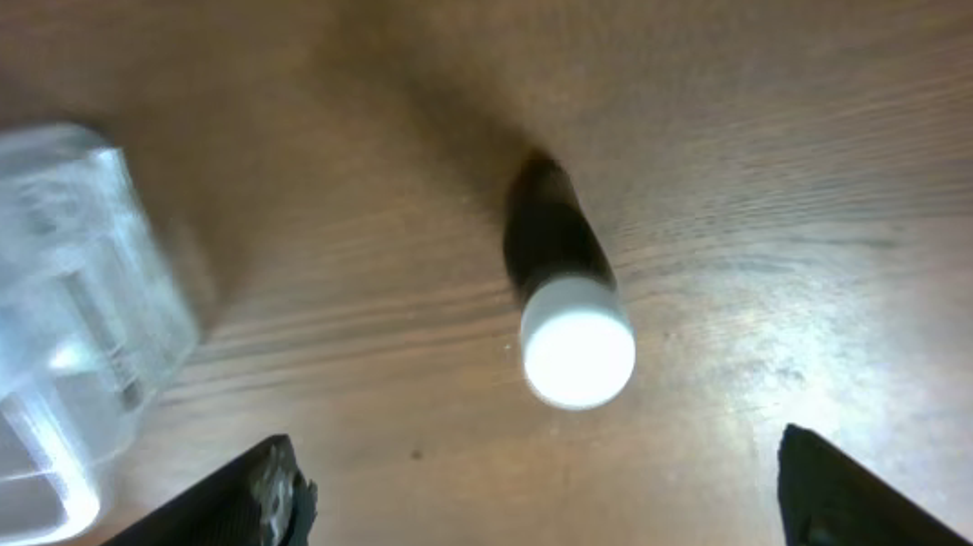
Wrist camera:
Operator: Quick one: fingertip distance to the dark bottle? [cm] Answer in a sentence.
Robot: It's 5.7 centimeters.
